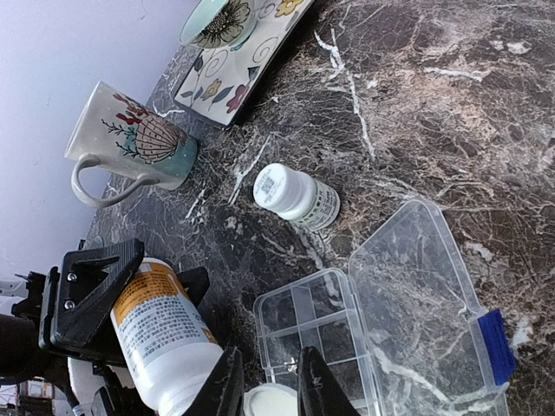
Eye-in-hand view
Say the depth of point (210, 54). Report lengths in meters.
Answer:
It's about 0.395 m away.
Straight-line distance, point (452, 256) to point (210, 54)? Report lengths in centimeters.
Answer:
Straight line: 41.0 cm.
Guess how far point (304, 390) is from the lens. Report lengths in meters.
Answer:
I'd estimate 0.071 m.
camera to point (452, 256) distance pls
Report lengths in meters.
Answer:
The depth is 0.127 m.
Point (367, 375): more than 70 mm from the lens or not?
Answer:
Yes.
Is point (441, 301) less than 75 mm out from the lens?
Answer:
No.
